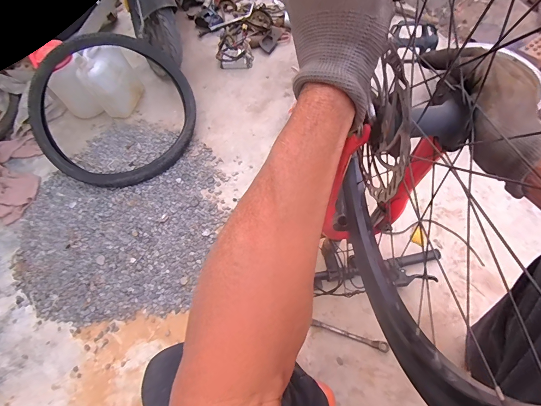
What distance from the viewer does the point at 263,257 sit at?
20.1 centimetres

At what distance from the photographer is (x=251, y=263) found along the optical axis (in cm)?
20.1

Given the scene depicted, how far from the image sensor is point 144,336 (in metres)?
0.872

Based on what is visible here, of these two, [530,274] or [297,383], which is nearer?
[530,274]

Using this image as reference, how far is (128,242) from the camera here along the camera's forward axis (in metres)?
1.008

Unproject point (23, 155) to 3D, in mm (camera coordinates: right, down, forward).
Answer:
(-978, -187, 1225)

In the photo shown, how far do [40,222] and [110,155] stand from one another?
1.086 feet

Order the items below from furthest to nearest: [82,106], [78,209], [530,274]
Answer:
[82,106], [78,209], [530,274]

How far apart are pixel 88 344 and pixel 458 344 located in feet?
3.292

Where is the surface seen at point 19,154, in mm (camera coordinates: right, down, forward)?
(-995, -193, 1227)

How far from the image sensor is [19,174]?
3.914 ft

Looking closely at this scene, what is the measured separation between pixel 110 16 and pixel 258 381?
193.1 cm

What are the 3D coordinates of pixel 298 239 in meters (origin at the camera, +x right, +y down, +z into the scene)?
(0.019, 0.025, 0.210)

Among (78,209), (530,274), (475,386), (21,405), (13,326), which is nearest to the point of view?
(475,386)

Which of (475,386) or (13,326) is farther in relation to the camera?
(13,326)

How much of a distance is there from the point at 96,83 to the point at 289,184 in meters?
1.222

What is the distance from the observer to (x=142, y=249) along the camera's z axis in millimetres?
1001

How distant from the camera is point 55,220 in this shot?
1061 millimetres

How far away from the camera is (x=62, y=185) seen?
1.146m

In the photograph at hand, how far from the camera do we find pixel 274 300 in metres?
0.198

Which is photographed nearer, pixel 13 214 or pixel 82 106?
pixel 13 214

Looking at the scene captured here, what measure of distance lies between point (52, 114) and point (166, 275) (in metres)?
0.934

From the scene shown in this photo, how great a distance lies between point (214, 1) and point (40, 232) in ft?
4.356
